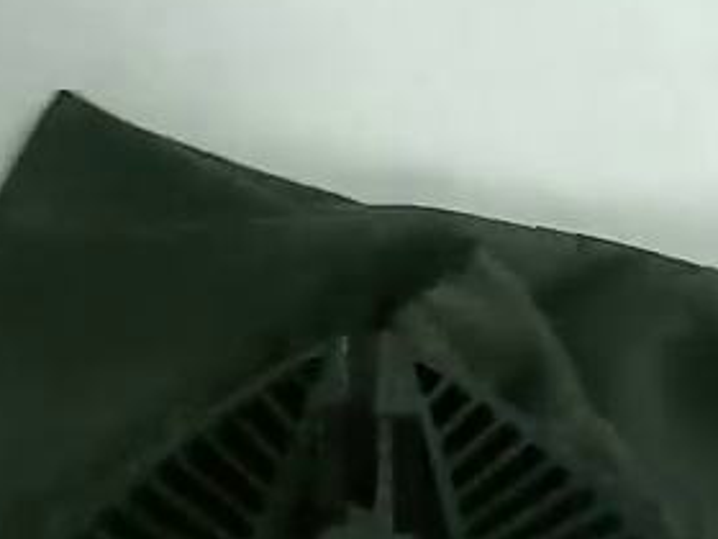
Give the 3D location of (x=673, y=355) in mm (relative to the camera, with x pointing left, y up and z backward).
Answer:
(-52, -14, -191)

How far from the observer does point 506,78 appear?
213 mm

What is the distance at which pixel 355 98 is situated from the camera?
0.702ft

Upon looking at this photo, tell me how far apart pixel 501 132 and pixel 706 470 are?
70mm

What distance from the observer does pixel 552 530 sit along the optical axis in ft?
0.33

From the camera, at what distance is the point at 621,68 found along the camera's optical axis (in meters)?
0.21

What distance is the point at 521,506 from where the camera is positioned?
10.3 centimetres

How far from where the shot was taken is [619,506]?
10.1 centimetres

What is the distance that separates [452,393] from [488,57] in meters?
0.11

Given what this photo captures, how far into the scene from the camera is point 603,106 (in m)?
0.21

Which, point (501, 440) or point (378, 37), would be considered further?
point (378, 37)

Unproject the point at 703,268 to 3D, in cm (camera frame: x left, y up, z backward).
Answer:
(-6.0, 0.0, -19.7)

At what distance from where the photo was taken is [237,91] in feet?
0.70

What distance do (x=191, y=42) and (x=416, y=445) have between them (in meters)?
0.12

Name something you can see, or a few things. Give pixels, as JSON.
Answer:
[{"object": "black shirt", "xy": [108, 319]}]

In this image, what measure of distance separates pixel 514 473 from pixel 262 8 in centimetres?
13.2
